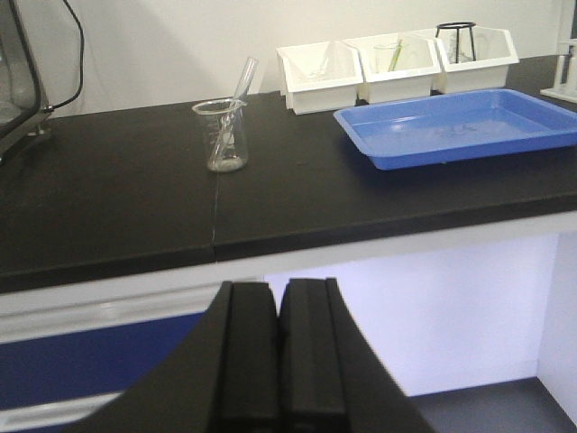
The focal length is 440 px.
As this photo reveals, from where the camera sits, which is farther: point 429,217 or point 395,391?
point 429,217

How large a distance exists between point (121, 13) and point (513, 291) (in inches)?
44.89

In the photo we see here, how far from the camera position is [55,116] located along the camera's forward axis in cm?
114.5

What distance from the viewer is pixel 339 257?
0.527 meters

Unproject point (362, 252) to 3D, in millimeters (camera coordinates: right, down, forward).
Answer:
(96, 62, 527)

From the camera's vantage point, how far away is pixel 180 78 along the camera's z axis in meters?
1.139

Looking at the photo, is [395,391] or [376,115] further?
[376,115]

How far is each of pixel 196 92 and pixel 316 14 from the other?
14.27 inches

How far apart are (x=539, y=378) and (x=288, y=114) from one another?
3.094 feet

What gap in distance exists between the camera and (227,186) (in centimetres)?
64.1

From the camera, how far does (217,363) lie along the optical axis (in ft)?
0.275

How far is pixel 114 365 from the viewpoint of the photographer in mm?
572

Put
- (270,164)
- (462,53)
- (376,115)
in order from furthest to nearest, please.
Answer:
1. (462,53)
2. (376,115)
3. (270,164)

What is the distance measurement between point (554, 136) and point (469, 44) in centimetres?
48.5

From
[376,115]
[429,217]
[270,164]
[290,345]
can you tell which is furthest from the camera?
[376,115]

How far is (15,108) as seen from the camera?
0.917 meters

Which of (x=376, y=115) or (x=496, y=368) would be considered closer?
(x=376, y=115)

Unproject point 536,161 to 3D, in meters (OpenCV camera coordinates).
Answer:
(0.343, -0.053, 0.606)

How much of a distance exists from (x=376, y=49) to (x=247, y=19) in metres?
0.324

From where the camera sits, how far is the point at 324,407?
0.245 feet

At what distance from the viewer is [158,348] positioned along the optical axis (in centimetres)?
56.9

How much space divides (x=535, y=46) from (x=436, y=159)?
2.711 ft

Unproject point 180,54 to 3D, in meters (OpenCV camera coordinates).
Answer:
(-0.255, -0.366, 1.116)
